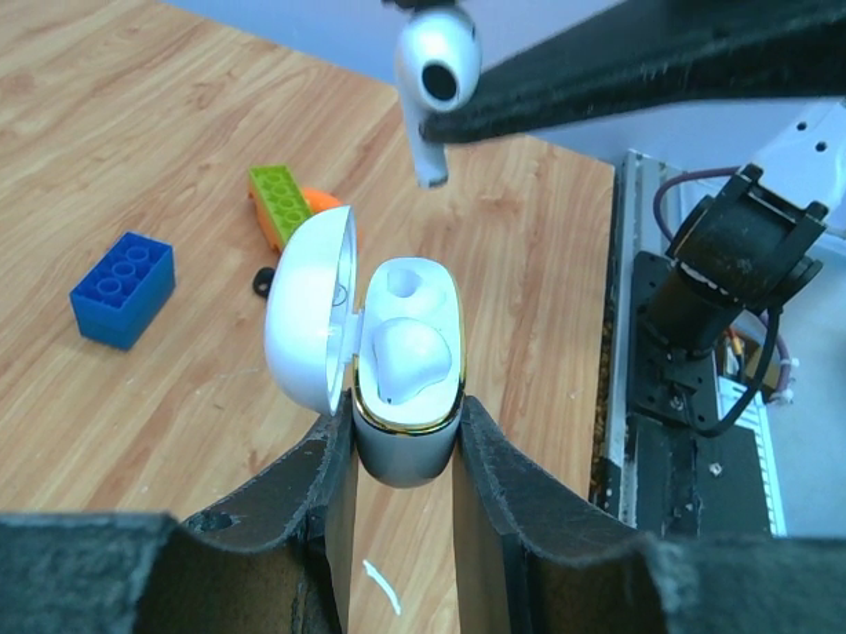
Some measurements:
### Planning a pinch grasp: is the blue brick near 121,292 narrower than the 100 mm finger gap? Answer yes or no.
Yes.

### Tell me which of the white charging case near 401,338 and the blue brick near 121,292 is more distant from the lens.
blue brick

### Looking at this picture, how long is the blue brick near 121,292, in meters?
0.075

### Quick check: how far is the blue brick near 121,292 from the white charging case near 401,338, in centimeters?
31.1

